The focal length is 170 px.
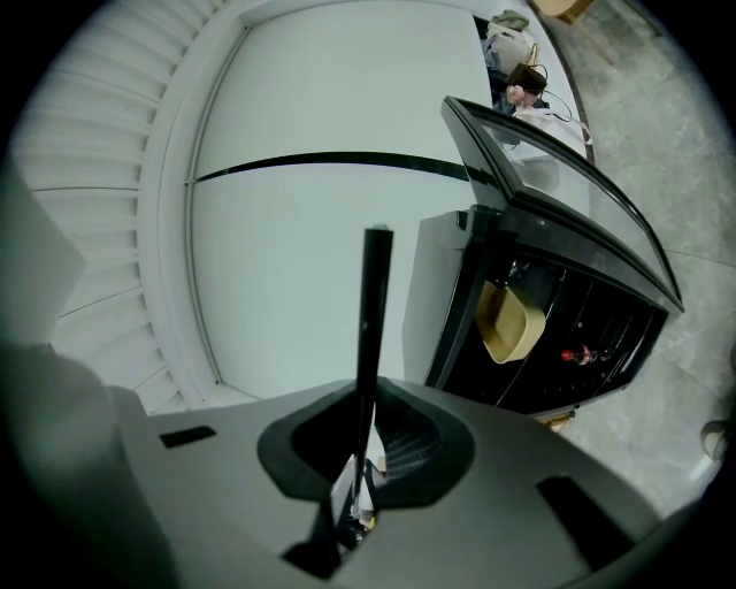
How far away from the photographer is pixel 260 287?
0.963 metres

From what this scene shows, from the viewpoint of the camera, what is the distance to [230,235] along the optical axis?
35.03 inches

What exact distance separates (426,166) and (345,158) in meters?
0.407

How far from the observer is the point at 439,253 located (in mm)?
255

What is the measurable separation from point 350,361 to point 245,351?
0.840 m

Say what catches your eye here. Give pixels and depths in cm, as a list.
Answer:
- bowl (513, 322): 26.4 cm

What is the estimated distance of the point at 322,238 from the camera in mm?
857

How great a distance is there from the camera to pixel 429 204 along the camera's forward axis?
0.772 meters

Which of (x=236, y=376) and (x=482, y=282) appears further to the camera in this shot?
(x=236, y=376)

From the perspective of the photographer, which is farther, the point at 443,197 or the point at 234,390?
the point at 234,390

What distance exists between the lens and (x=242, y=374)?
47.63 inches

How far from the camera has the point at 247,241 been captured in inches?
35.08

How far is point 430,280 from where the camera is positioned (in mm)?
294

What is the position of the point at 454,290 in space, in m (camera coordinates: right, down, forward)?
(0.094, -0.004, 0.186)

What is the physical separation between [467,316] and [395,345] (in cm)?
83.6

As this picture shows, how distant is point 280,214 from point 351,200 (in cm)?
40.5

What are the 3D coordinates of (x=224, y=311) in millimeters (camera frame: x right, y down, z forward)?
(-1086, 123, 1047)

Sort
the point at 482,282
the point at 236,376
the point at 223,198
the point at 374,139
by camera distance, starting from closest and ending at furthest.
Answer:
1. the point at 482,282
2. the point at 374,139
3. the point at 223,198
4. the point at 236,376
